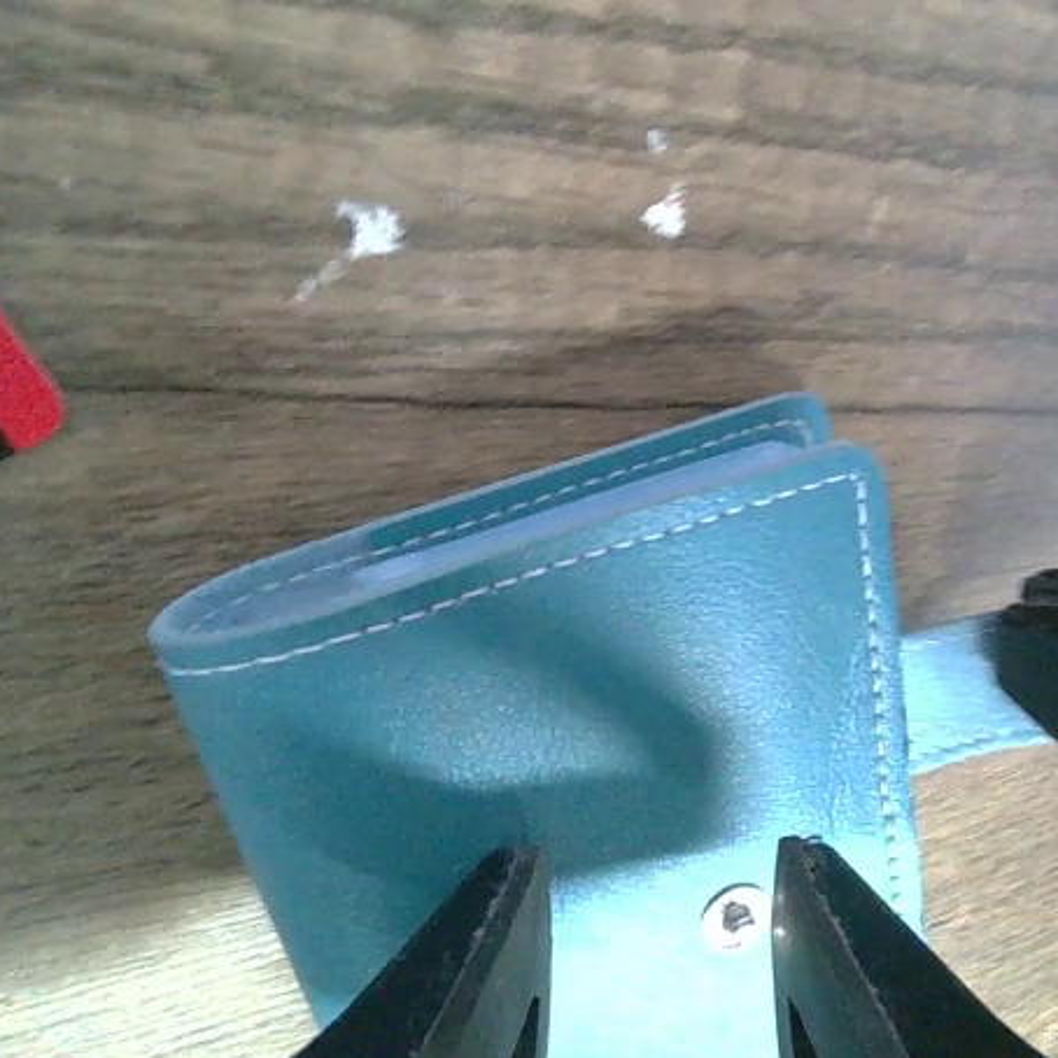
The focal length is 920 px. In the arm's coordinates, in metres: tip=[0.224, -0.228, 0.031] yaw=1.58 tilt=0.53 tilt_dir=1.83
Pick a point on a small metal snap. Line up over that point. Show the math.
Small metal snap: pixel (730, 917)
Spot straight below the gripper: (638, 872)
Gap right in the picture ≈ 0.011 m
Gap up in the picture ≈ -0.010 m
Picture right, in the arm's axes = (cos(yaw), sin(yaw)) = (cos(1.58), sin(1.58)) = (-0.009, 1.000)
Picture up, in the arm's axes = (-sin(yaw), cos(yaw)) = (-1.000, -0.009)
Move = gap right · picture right + gap up · picture up = 0.011 · (-0.009, 1.000) + (-0.010) · (-1.000, -0.009) = (0.010, 0.011) m
Target = tip + move = (0.224, -0.228) + (0.010, 0.011) = (0.234, -0.217) m
Length of the move = √(0.010² + 0.011²) = 0.015 m
Lined up to begin with (within 0.02 m)? 0.015 < 0.02, so yes
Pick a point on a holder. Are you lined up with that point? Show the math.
Holder: pixel (553, 679)
Spot straight below the gripper: (638, 872)
Gap right in the picture ≈ -0.009 m
Gap up in the picture ≈ 0.024 m
Picture right, in the arm's axes = (cos(yaw), sin(yaw)) = (cos(1.58), sin(1.58)) = (-0.009, 1.000)
Picture up, in the arm's axes = (-sin(yaw), cos(yaw)) = (-1.000, -0.009)
Move = gap right · picture right + gap up · picture up = -0.009 · (-0.009, 1.000) + 0.024 · (-1.000, -0.009) = (-0.024, -0.009) m
Target = tip + move = (0.224, -0.228) + (-0.024, -0.009) = (0.200, -0.237) m
Length of the move = √((-0.024)² + (-0.009)²) = 0.026 m
Lined up (within 0.02 m)? 0.026 ≥ 0.02, so no
